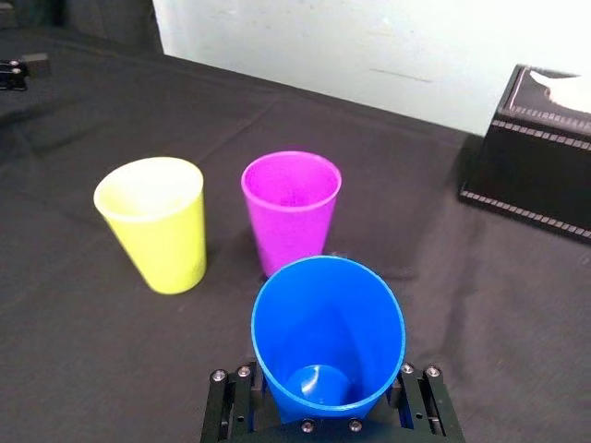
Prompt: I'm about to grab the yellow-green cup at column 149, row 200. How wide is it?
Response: 59mm.

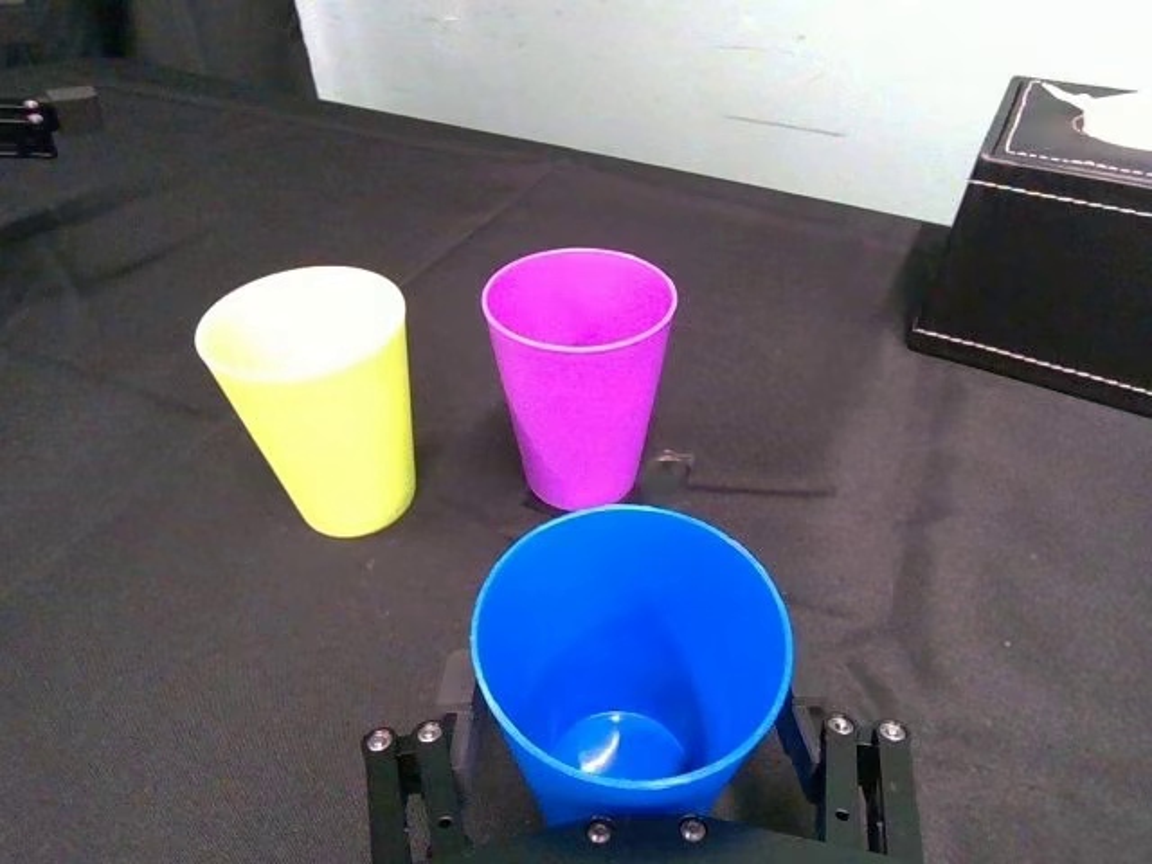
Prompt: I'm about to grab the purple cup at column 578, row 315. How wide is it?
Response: 54mm.

